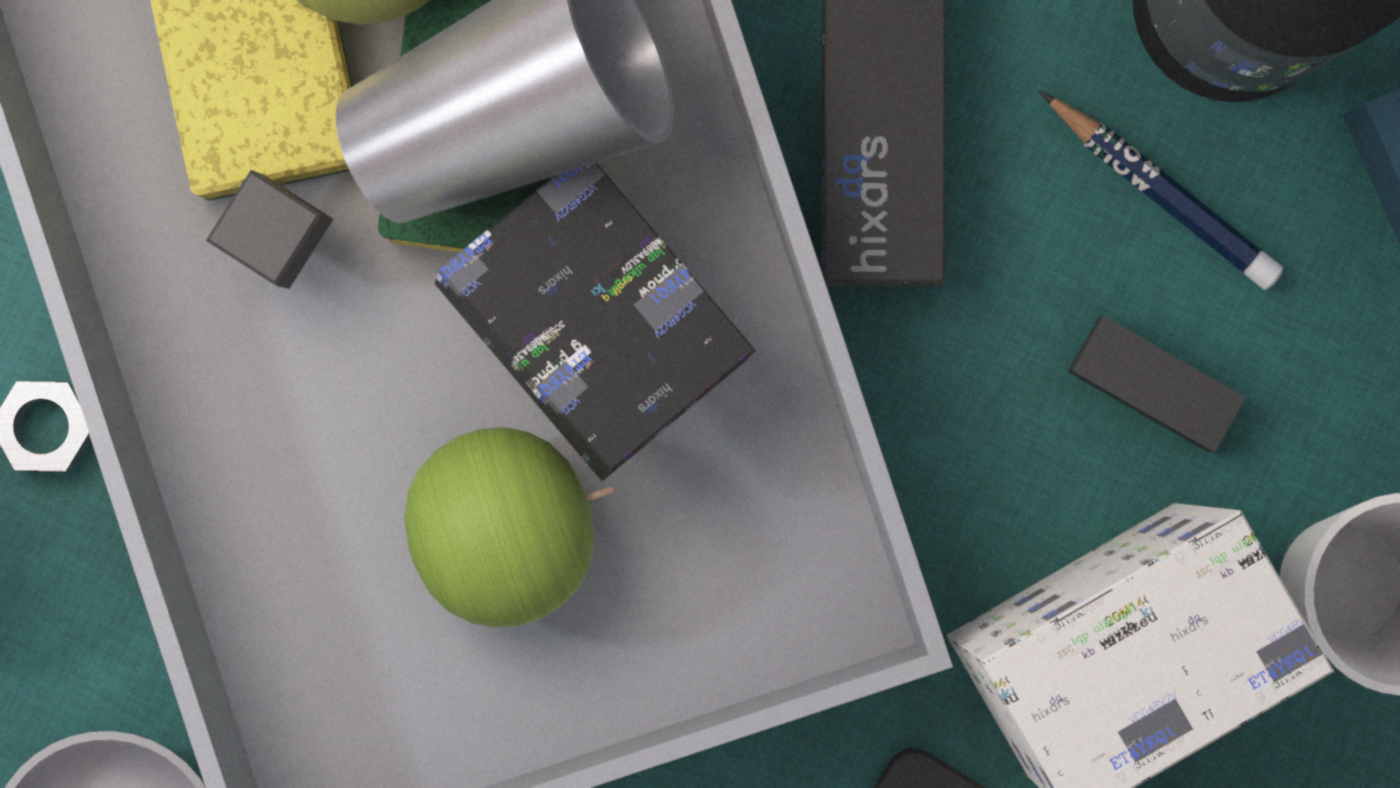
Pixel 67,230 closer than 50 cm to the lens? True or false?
False.

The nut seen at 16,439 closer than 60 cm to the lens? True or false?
False.

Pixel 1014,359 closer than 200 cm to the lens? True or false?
True.

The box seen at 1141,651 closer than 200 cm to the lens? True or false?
True.

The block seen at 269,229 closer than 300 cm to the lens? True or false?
True.

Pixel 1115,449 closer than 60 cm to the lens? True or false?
False.

